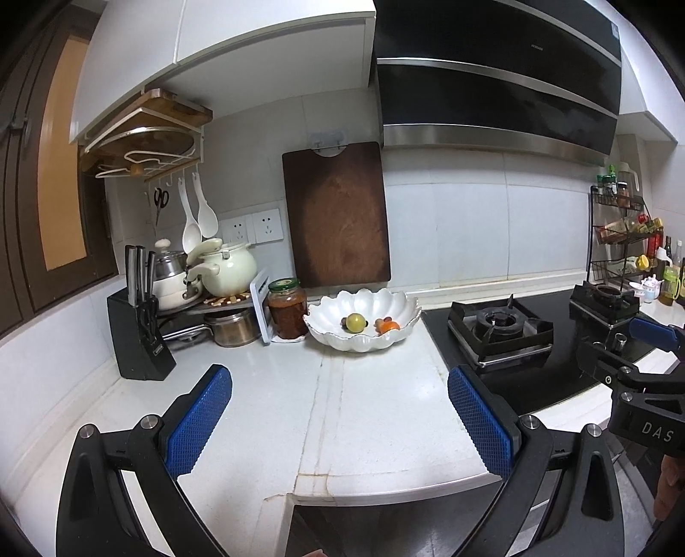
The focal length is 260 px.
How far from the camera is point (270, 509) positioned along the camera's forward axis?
0.236 meters

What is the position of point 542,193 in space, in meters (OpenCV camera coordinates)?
(0.681, -0.329, 0.643)

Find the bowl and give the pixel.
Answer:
(364, 319)

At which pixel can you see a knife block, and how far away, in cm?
(139, 339), 47.5 cm

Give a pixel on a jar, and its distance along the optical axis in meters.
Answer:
(288, 307), 0.640 meters

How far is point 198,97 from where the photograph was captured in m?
0.438

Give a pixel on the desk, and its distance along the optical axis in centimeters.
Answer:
[343,407], 41.8 centimeters

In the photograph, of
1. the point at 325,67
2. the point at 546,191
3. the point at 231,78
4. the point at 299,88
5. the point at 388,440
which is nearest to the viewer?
the point at 388,440

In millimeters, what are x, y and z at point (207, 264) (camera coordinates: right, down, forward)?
(-314, -64, 569)

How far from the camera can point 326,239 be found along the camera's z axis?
714 mm

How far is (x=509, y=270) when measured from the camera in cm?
74.1

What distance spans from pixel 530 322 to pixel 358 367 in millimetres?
398

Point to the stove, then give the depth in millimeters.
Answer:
[499,332], 479 millimeters

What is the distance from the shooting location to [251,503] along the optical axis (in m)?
0.243

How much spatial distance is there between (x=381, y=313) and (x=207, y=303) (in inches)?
18.72

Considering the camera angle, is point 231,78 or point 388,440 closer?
point 388,440

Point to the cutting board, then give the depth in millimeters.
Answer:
[338,214], 691 millimeters

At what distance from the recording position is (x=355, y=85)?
0.570m

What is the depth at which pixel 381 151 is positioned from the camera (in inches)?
25.62

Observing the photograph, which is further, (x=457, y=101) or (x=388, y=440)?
(x=457, y=101)

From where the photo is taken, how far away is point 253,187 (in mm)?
700

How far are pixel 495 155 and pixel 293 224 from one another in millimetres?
649

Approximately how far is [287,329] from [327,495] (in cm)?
45.2
